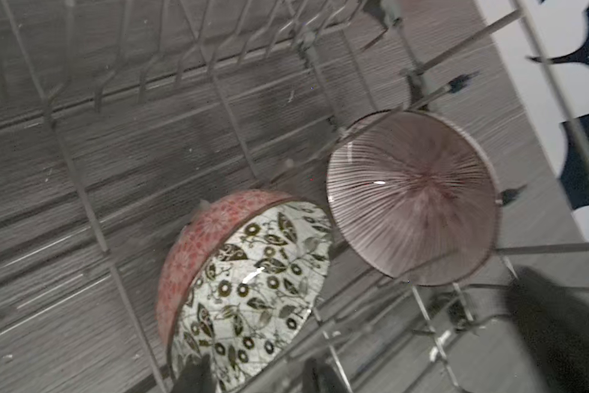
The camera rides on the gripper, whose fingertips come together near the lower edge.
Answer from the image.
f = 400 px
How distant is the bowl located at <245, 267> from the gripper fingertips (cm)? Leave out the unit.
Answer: 16.1
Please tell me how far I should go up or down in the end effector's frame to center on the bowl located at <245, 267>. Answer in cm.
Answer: 8.3 down
